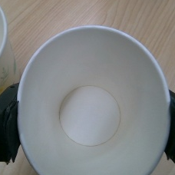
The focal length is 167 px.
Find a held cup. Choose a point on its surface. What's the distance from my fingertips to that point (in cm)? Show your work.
Where the fingertips would meet: at (81, 101), depth ≈ 11.4 cm
Held cup: at (93, 110), depth ≈ 14.2 cm
Forward = object depth - fingertip depth = 14.2 - 11.4 = 2.8 cm
Right of the fingertips ≈ 1.2 cm
Down from the fingertips ≈ 0.9 cm
Total distance = √(forward² + right² + down²) = √(2.8² + 1.2² + 0.9²) = 3.2 cm
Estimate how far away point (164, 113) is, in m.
0.08
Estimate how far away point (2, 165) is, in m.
0.15
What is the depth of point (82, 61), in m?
0.11
